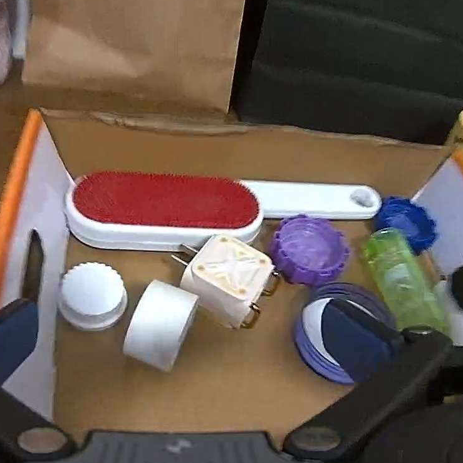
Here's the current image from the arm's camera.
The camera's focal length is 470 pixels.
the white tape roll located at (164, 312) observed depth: 22.4 cm
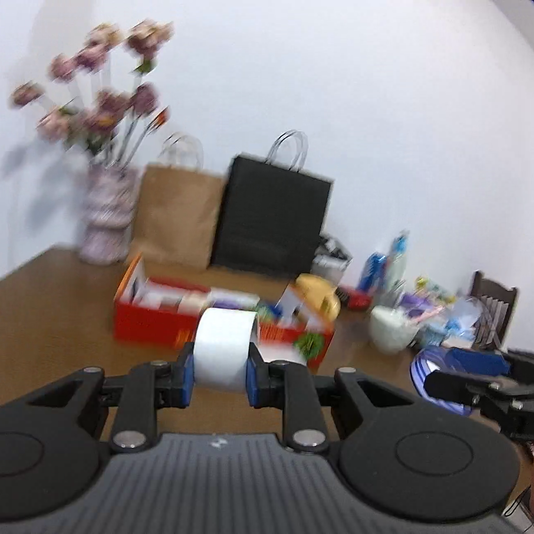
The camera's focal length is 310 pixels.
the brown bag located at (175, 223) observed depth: 73.9 cm
